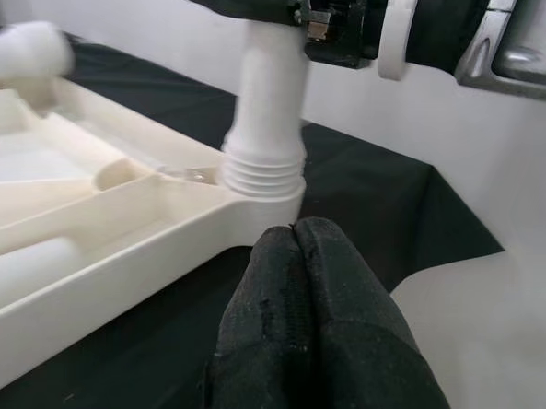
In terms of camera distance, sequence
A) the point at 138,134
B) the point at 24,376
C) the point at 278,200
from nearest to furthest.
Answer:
the point at 24,376 < the point at 278,200 < the point at 138,134

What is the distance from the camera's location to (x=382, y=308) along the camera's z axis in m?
0.06

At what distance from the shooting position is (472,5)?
0.479 ft

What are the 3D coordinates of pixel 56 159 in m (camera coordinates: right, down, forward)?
(-0.178, -0.037, 0.304)

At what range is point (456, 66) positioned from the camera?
0.533 feet

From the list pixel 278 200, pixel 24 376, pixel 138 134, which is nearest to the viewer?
pixel 24 376

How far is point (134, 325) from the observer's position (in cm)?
18.4

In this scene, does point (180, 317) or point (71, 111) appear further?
point (71, 111)

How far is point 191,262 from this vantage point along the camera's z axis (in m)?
0.21

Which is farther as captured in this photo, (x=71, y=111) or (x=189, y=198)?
(x=71, y=111)

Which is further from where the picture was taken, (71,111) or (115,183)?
(71,111)

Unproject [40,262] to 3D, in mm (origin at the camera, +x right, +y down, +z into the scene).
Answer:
(-106, 27, 169)

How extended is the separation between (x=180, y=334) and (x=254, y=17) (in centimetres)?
15.8

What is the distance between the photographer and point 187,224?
0.20 m

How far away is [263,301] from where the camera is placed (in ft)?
0.21

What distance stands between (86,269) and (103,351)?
0.04 metres

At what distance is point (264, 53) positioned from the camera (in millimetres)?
188

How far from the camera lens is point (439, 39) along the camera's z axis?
15.9cm

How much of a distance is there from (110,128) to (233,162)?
0.608ft

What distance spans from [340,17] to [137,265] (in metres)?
0.15

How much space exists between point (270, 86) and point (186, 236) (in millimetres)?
92

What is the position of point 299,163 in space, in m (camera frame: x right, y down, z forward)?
(0.016, -0.025, 0.231)

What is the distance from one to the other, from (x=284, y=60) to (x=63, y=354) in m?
0.17
